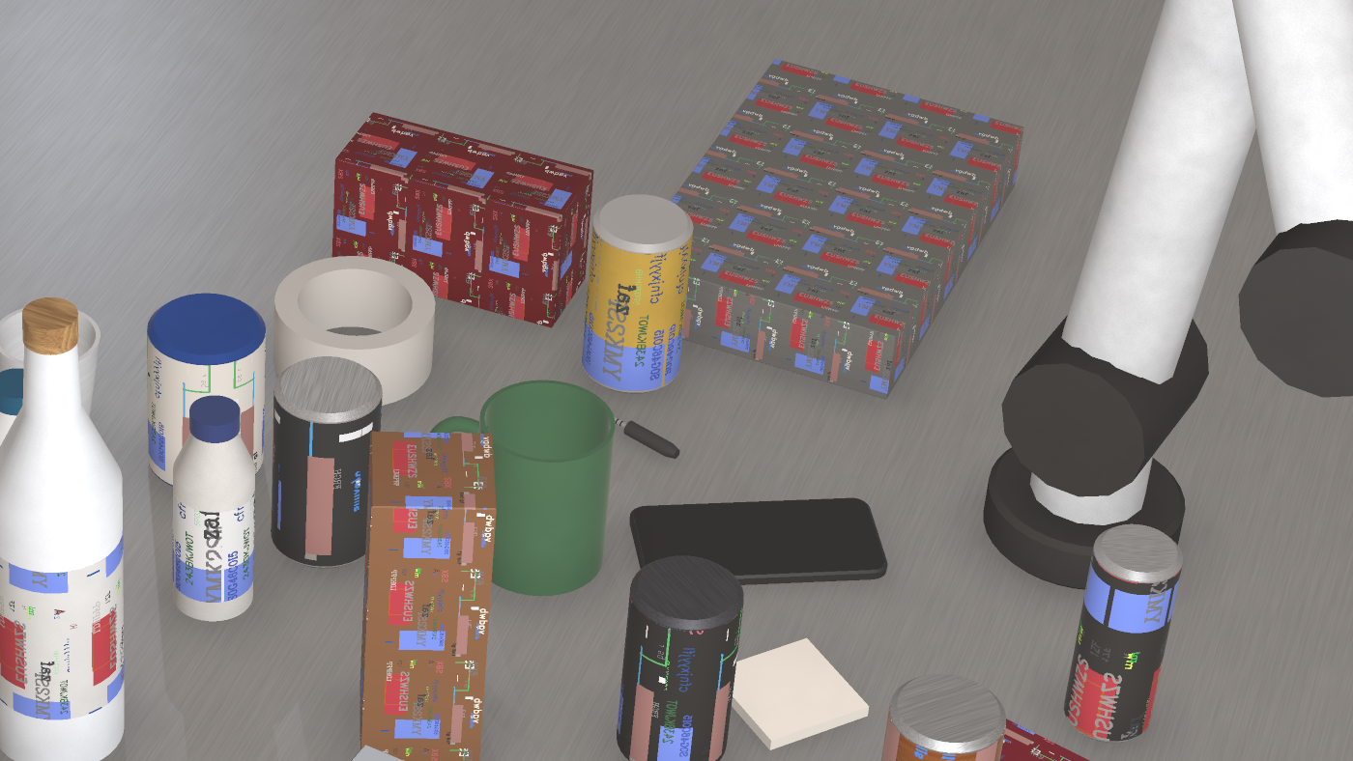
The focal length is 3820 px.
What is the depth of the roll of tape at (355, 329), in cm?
252.3
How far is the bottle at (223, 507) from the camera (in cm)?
226.4
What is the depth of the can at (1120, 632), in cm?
220.7
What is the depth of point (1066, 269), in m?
2.713
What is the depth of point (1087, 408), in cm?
235.3
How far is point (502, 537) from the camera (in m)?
2.359
